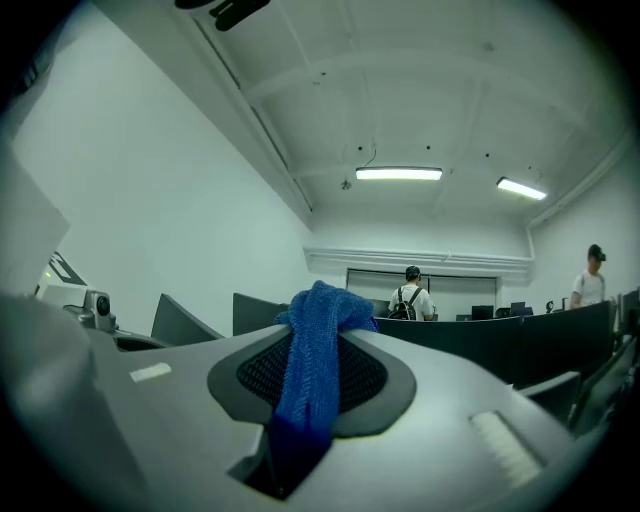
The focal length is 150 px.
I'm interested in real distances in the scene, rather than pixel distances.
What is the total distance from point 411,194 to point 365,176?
1.39 m

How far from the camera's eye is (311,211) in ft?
11.90

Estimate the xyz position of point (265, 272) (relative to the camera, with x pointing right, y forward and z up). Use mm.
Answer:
(-696, 1898, -280)

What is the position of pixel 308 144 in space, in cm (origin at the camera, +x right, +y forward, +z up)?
(-17.2, 219.4, 175.8)

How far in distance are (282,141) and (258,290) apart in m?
2.37

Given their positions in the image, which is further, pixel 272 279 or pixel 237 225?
pixel 272 279

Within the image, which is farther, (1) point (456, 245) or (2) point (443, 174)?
(1) point (456, 245)

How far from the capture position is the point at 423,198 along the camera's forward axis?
2.61 metres

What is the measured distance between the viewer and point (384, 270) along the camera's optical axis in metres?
2.85

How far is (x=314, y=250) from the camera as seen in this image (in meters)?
3.00

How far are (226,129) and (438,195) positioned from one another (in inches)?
142.01

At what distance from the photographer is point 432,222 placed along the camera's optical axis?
263.1 centimetres

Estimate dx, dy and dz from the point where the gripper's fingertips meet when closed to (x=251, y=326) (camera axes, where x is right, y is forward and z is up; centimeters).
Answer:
(-21.2, 33.1, -19.2)

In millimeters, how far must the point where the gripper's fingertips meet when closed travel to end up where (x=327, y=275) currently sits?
3090

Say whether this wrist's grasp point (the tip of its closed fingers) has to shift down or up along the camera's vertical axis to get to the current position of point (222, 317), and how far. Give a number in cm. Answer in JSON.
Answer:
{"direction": "down", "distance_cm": 58.7}

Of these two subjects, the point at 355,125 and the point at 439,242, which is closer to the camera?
the point at 355,125

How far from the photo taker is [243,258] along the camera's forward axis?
5.107ft

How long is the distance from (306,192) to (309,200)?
230mm

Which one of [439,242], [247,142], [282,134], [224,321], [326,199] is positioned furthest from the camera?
[326,199]

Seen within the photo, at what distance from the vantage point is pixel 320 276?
3184 mm

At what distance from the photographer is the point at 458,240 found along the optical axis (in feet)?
7.72

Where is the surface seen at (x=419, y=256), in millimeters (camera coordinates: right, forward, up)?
(1736, 2335, -95)

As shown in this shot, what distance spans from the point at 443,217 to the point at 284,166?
328.6 cm

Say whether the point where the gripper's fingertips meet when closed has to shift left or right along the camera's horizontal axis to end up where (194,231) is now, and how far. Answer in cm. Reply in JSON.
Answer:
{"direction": "left", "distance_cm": 100.7}

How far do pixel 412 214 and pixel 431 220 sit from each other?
41.4 cm

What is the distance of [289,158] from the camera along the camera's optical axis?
248.9 centimetres

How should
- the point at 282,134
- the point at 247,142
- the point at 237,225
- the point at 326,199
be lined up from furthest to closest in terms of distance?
the point at 326,199 > the point at 282,134 > the point at 247,142 > the point at 237,225
